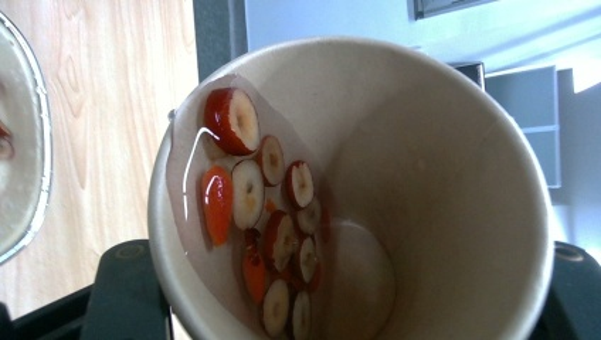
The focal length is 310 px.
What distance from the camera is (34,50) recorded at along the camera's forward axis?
0.916 feet

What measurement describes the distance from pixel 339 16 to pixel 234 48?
0.572 metres

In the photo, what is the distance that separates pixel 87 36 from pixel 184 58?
0.145m

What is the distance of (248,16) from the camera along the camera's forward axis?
162.7 centimetres

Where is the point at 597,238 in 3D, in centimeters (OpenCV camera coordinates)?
(158.9, 36.9, 163.5)

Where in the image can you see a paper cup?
(369,191)

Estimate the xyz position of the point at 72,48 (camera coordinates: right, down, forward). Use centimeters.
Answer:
(-23.0, -12.3, 31.0)

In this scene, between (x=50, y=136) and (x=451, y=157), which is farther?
(x=50, y=136)

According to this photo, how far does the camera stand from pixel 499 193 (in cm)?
6.9

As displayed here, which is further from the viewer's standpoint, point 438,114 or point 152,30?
point 152,30

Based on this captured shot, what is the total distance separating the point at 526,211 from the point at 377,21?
1510 millimetres

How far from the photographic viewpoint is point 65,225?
0.956ft

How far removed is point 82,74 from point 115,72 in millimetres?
39

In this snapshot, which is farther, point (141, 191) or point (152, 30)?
point (152, 30)

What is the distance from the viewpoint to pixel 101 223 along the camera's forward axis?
32.2 centimetres

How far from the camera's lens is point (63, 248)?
11.32 inches

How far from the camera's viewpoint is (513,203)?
0.065m

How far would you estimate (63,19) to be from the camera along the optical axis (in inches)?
11.91
